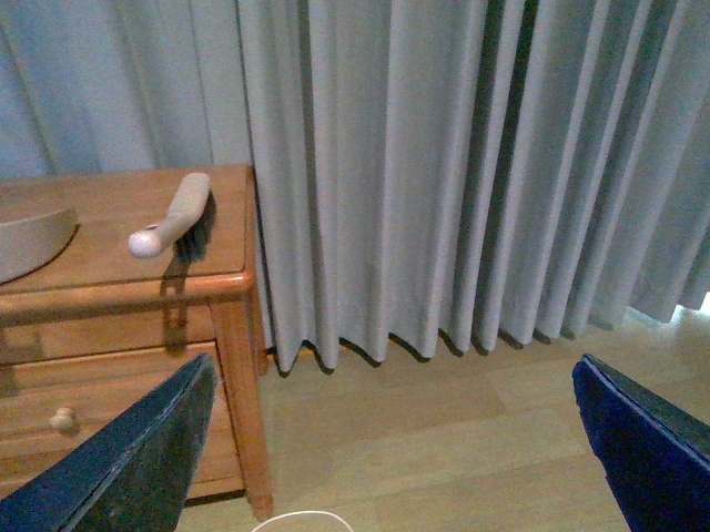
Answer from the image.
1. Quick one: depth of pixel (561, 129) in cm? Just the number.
84.1
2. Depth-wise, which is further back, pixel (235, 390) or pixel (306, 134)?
pixel (306, 134)
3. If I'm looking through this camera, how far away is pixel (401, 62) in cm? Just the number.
71.7
